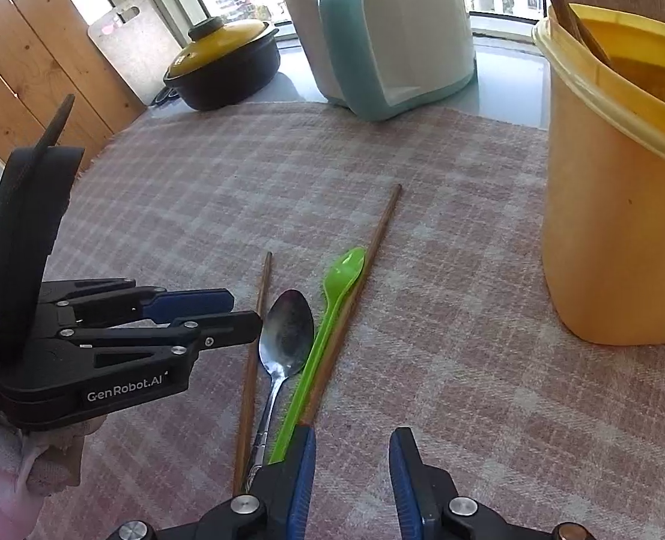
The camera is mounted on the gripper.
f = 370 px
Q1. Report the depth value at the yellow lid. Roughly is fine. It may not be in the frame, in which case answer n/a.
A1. Roughly 40 centimeters.

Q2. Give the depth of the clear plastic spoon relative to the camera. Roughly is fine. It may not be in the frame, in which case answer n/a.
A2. n/a

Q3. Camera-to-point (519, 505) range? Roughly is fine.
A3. Roughly 13 centimeters.

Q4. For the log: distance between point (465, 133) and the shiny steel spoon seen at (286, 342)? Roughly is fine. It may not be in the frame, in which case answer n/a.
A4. Roughly 22 centimeters.

